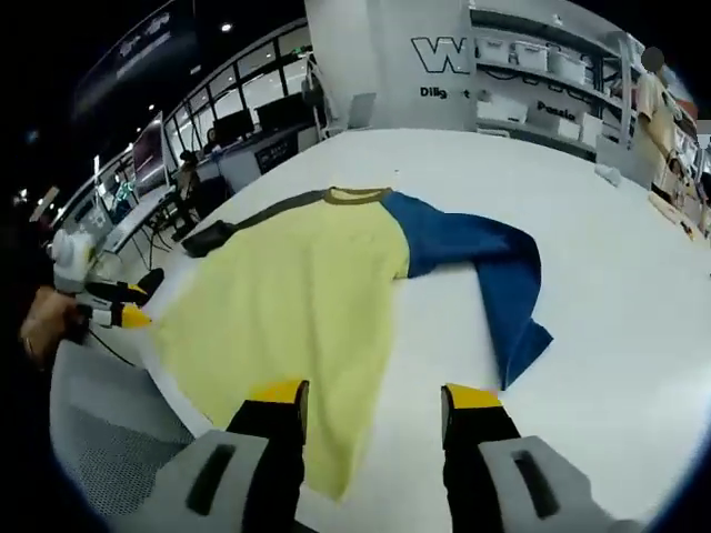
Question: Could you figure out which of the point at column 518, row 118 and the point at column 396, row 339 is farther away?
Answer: The point at column 518, row 118.

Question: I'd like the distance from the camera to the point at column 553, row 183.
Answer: 1.3 feet.

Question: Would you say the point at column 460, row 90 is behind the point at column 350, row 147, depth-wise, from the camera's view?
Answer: Yep.

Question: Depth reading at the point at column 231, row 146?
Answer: 6.4 feet.

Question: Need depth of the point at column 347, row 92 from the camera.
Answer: 6.1 feet.

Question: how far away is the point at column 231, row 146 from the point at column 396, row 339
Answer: 9.1 feet.

